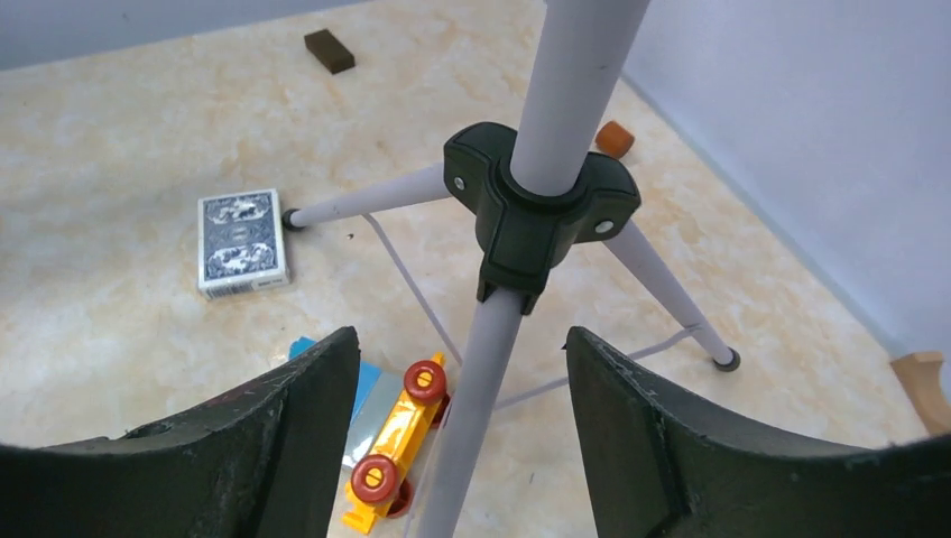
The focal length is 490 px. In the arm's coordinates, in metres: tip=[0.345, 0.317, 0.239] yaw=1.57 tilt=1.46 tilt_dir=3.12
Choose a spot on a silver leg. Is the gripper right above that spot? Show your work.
Silver leg: pixel (414, 189)
Going straight down, the gripper lands at: (462, 339)
Gap right in the picture ≈ -0.020 m
Gap up in the picture ≈ 0.072 m
Picture right, in the arm's axes = (cos(yaw), sin(yaw)) = (cos(1.57), sin(1.57)) = (0.001, 1.000)
Picture up, in the arm's axes = (-sin(yaw), cos(yaw)) = (-1.000, 0.001)
Move = gap right × picture right + gap up × picture up = -0.020 × (0.001, 1.000) + 0.072 × (-1.000, 0.001) = (-0.072, -0.020) m
Target = tip + move = (0.345, 0.317) + (-0.072, -0.020) = (0.273, 0.297) m
Length of the move = √((-0.072)² + (-0.020)²) = 0.075 m
Lined up (within 0.02 m)? 0.075 ≥ 0.02, so no
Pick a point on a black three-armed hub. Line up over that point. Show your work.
Black three-armed hub: pixel (529, 224)
Going straight down, the gripper lands at: (462, 339)
Gap right in the picture ≈ 0.013 m
Gap up in the picture ≈ 0.017 m
Picture right, in the arm's axes = (cos(yaw), sin(yaw)) = (cos(1.57), sin(1.57)) = (0.001, 1.000)
Picture up, in the arm's axes = (-sin(yaw), cos(yaw)) = (-1.000, 0.001)
Move = gap right × picture right + gap up × picture up = 0.013 × (0.001, 1.000) + 0.017 × (-1.000, 0.001) = (-0.017, 0.013) m
Target = tip + move = (0.345, 0.317) + (-0.017, 0.013) = (0.328, 0.330) m
Length of the move = √((-0.017)² + 0.013²) = 0.021 m
Lined up already (within 0.02 m)? 0.021 ≥ 0.02, so no
